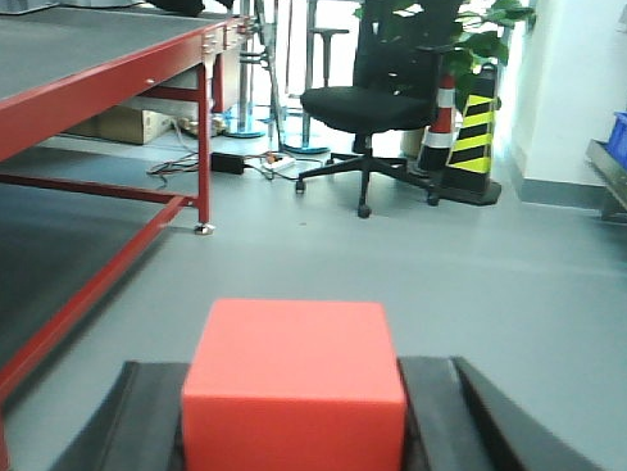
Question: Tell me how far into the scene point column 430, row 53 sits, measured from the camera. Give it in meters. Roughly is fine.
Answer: 2.5

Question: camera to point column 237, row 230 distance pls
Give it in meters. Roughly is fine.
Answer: 2.6

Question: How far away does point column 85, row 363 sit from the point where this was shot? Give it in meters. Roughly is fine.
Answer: 1.7

